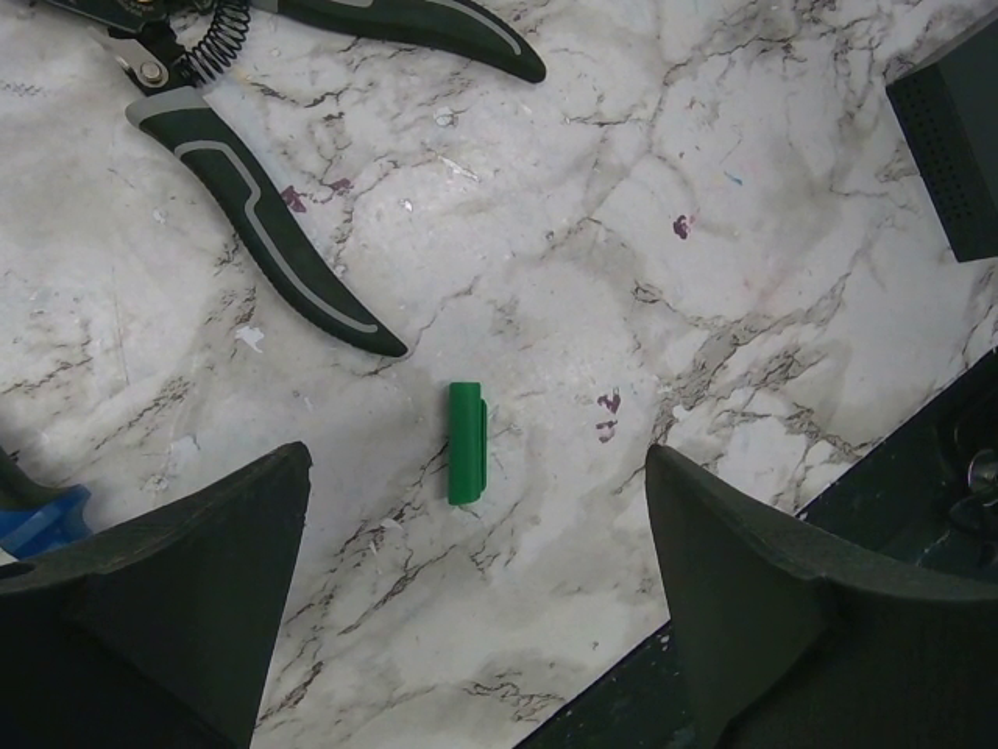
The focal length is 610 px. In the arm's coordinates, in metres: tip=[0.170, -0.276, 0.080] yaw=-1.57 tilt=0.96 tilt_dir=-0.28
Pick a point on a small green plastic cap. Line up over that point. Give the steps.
Small green plastic cap: pixel (470, 412)
Where the gripper would land: (411, 443)
Offset right in the image ≈ 0.018 m
Offset up in the image ≈ 0.010 m
Image right, in the arm's axes = (cos(yaw), sin(yaw)) = (cos(-1.57), sin(-1.57)) = (0.001, -1.000)
Image up, in the arm's axes = (-sin(yaw), cos(yaw)) = (1.000, 0.001)
Move = offset right × image right + offset up × image up = 0.018 × (0.001, -1.000) + 0.010 × (1.000, 0.001) = (0.010, -0.018) m
Target = tip + move = (0.170, -0.276) + (0.010, -0.018) = (0.180, -0.294) m
Distance to move = √(0.010² + (-0.018)²) = 0.021 m
Lined up before moving (within 0.02 m)? 0.021 ≥ 0.02, so no
